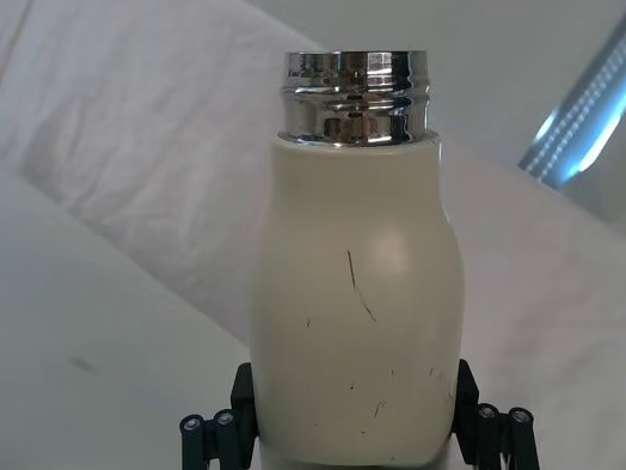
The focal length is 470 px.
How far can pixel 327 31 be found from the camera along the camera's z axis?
2.548ft

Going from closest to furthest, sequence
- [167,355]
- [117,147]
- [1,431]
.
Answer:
[1,431]
[167,355]
[117,147]

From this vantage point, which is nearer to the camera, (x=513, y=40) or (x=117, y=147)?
(x=117, y=147)

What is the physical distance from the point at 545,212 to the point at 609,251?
0.243 ft

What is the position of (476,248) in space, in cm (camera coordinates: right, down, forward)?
(17.3, 1.4, 49.2)

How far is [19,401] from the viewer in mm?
311

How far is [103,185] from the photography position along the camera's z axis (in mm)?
612

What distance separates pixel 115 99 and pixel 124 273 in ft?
0.76

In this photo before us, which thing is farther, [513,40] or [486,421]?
[513,40]

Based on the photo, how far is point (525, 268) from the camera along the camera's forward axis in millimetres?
482

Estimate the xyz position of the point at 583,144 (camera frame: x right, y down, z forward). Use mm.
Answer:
(384, -129, 644)

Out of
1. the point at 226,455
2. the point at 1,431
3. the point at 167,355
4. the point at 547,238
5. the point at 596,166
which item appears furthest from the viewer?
the point at 596,166

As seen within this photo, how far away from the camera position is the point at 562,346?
0.48 metres

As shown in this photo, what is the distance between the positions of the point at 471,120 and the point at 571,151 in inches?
5.95

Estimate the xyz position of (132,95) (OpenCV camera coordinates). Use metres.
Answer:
(-0.224, -0.173, 0.586)

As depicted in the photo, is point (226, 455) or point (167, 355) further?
point (167, 355)

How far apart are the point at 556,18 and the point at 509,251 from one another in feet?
1.32

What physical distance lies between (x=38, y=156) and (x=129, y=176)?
0.14m

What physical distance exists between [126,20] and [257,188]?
0.27m

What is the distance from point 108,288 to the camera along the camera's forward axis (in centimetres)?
47.0

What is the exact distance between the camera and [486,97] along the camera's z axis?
70.3 centimetres

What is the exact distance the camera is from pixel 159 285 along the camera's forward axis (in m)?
0.52

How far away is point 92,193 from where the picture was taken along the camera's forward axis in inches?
24.33
